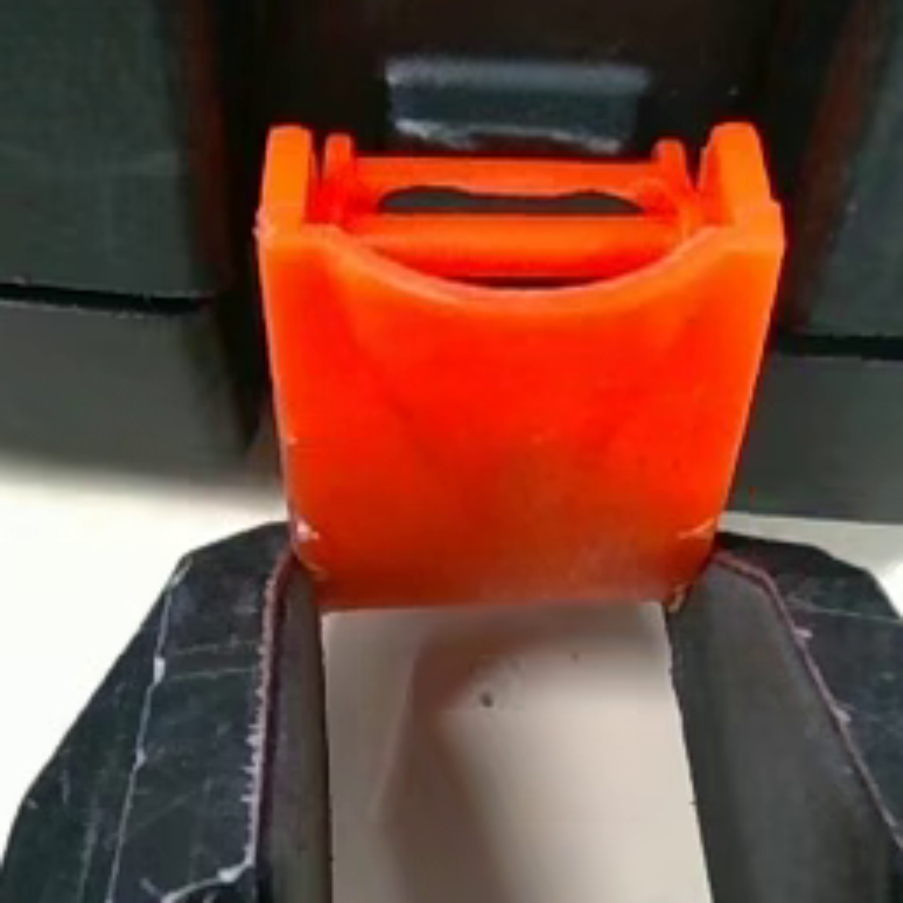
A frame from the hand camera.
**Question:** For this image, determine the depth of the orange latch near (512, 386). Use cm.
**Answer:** approximately 8cm

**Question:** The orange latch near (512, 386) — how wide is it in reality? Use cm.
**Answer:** approximately 3cm

